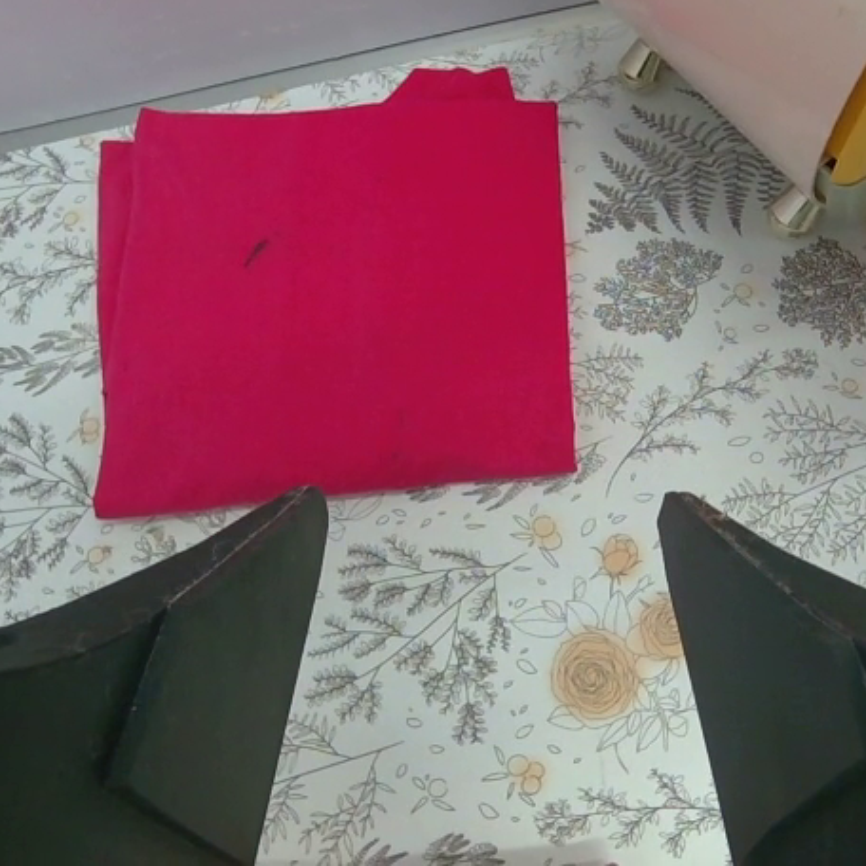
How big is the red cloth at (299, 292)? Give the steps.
Physical size ≈ 25.3 cm
Edge pixels: (100, 309), (565, 270)
Size in the image = √((565 - 100)² + (309 - 270)²) = 467 px
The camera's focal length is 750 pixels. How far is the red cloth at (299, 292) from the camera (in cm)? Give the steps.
Depth = focal length · physical size / size in the image = 750 · 25.3 / 467 = 40.6 cm
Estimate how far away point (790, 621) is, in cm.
8.6
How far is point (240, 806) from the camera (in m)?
0.104
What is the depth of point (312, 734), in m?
0.337
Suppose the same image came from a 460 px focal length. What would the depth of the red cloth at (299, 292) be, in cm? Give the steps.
Depth = focal length · physical size / size in the image = 460 · 25.3 / 467 = 24.9 cm
